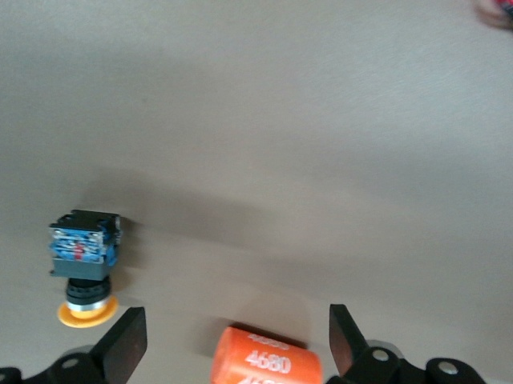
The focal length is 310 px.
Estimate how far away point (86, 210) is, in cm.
22.5
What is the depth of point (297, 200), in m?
0.225
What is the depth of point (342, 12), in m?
0.181
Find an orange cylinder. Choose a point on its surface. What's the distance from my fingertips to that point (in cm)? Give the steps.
Where the fingertips would meet: pixel (239, 312), depth ≈ 16.4 cm
Orange cylinder: pixel (248, 358), depth ≈ 23.7 cm
Ahead = object depth − fingertip depth = 23.7 − 16.4 = 7.3 cm
Right of the fingertips ≈ 0.3 cm
Down from the fingertips ≈ 6.3 cm
Distance = √(ahead² + right² + down²) = √(7.3² + 0.3² + 6.3²) = 9.6 cm
